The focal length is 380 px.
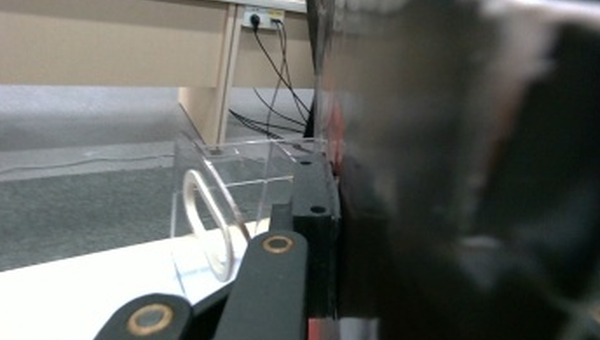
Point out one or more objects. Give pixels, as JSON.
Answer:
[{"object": "clear acrylic book stand", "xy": [241, 183]}]

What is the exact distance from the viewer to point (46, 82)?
1274mm

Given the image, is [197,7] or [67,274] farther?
[197,7]

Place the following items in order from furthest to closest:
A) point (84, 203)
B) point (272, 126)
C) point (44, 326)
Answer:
point (272, 126)
point (84, 203)
point (44, 326)

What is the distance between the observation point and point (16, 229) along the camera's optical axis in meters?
1.180

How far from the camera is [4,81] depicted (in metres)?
1.213

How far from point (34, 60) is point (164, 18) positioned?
43.5cm

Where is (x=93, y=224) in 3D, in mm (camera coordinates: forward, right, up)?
(1270, -685, -179)

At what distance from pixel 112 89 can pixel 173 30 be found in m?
0.940

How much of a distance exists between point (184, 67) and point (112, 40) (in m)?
0.268

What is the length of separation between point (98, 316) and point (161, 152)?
4.932ft

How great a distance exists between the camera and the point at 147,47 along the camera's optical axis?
1.365 metres

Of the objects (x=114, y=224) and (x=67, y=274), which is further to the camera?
(x=114, y=224)

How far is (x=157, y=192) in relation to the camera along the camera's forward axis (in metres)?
1.476

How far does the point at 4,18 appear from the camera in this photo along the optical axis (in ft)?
3.658

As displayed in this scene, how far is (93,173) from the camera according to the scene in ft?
4.854

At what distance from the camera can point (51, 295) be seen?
301 mm

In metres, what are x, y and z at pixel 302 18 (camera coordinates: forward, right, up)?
(1.567, 0.012, 0.639)
